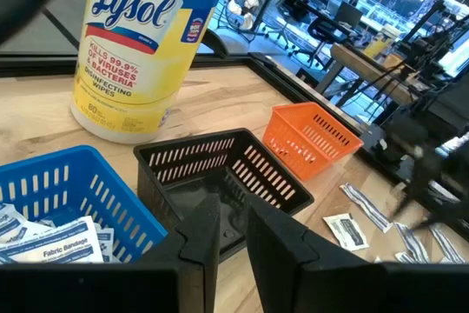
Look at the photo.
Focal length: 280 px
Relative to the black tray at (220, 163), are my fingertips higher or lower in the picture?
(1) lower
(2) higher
(1) lower
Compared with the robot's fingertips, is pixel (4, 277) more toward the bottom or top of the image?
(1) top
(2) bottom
(2) bottom
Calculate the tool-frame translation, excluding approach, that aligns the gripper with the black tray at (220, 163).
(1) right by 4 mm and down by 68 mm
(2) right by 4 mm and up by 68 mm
(1) right by 4 mm and down by 68 mm
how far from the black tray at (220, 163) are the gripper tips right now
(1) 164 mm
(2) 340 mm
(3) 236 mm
(3) 236 mm
